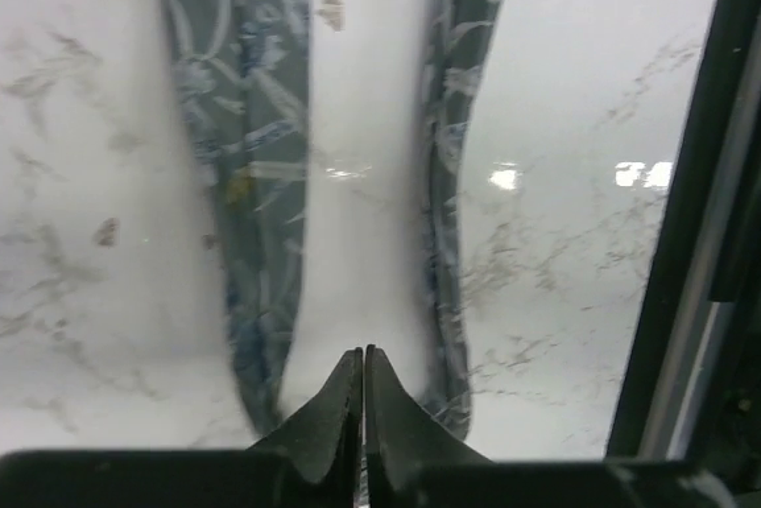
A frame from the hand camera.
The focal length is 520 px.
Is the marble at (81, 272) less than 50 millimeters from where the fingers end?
No

